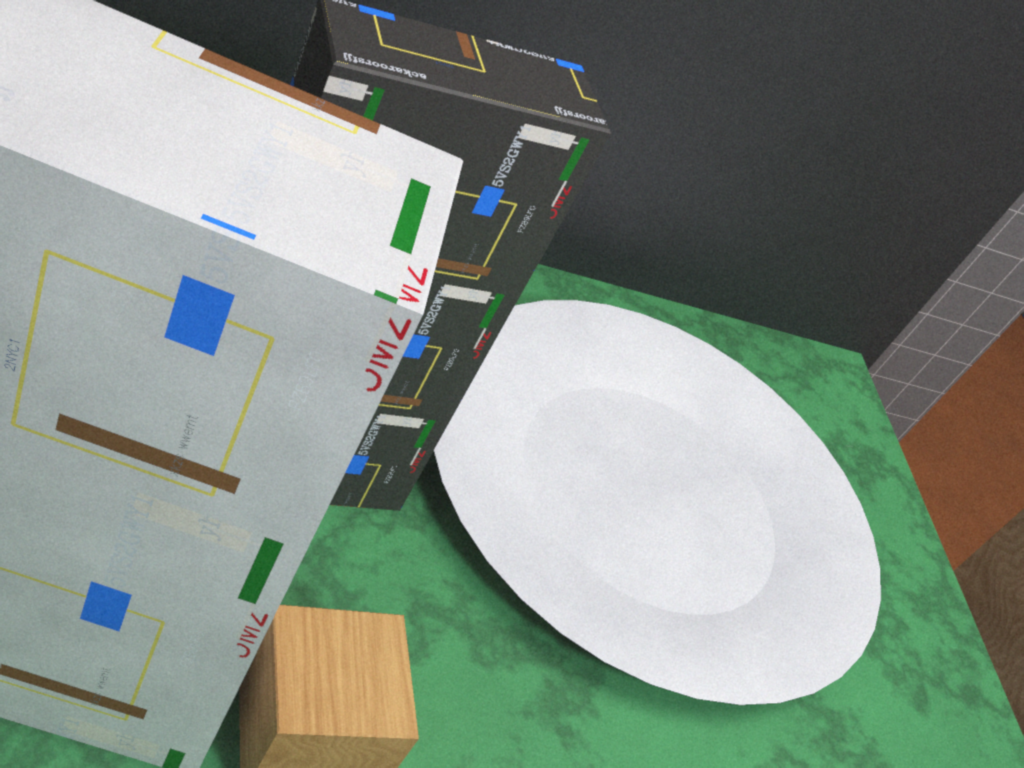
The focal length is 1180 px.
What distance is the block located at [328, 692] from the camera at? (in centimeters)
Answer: 33.5
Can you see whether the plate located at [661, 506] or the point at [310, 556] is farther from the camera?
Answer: plate located at [661, 506]
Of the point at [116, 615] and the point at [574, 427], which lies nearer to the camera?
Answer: point at [116, 615]
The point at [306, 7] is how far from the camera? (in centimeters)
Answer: 48.7
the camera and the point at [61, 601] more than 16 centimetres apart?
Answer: Yes
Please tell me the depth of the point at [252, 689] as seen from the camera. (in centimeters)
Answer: 35.4
